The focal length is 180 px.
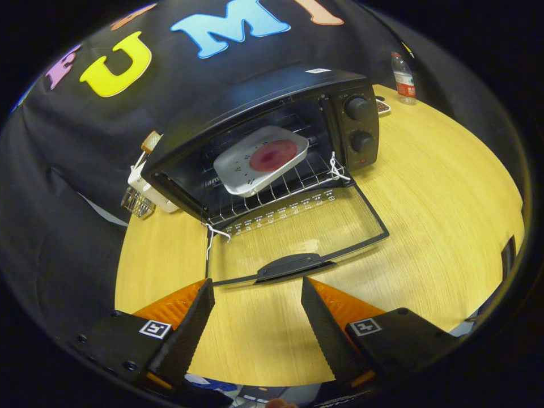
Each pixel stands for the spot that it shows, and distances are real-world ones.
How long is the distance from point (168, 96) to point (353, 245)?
682 millimetres

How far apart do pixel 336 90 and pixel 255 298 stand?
32.8 centimetres

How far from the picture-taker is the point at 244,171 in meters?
0.294

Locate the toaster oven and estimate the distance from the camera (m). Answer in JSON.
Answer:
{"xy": [266, 136], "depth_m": 0.341}

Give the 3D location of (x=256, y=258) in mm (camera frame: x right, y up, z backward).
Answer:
(-24, -98, -274)

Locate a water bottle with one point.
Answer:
[404, 79]

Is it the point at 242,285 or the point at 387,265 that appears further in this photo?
the point at 242,285

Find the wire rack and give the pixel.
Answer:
(289, 184)

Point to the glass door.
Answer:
[297,229]

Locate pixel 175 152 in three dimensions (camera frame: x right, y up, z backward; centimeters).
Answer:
(-11.5, 7.3, -19.0)

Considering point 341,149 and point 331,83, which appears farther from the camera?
point 341,149

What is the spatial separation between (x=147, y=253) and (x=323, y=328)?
50.1 cm

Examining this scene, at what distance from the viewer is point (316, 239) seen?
25.8 cm

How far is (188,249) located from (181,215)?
0.135 meters

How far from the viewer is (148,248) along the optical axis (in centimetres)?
41.4

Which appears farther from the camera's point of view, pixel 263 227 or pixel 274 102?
pixel 263 227

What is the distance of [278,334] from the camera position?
0.577ft

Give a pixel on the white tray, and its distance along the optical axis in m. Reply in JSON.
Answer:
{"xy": [261, 160], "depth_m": 0.299}

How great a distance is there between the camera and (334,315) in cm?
8.1

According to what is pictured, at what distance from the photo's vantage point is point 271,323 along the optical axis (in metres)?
0.191

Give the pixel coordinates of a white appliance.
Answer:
[150, 190]

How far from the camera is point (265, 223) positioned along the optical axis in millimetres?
317

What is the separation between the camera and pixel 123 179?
1.890ft
